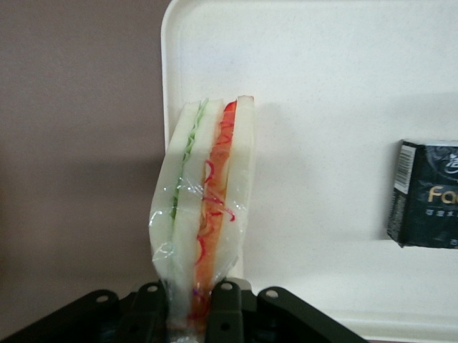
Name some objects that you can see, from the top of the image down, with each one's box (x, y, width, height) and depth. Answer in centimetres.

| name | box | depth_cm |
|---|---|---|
| white tray | [162, 0, 296, 342] | 19.8 |
| black tissue pack | [387, 140, 71, 109] | 18.6 |

